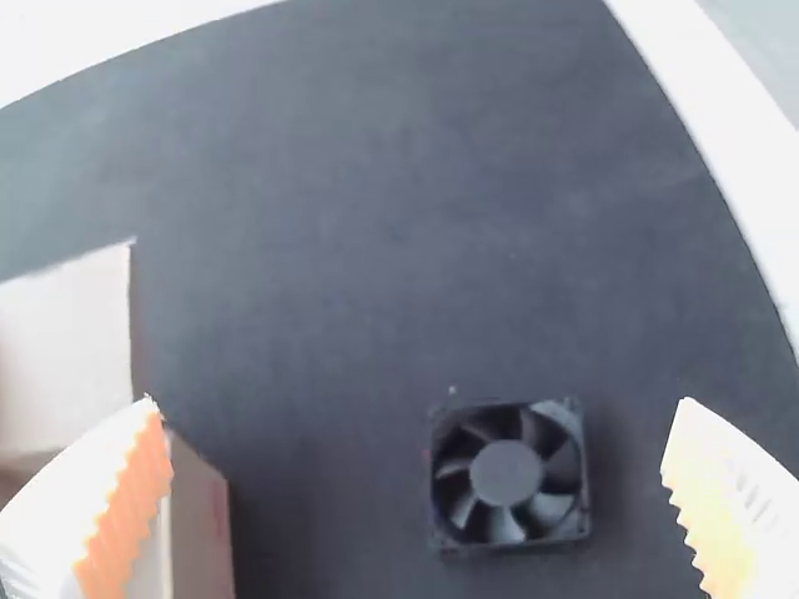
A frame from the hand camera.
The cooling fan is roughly nine centimetres across.
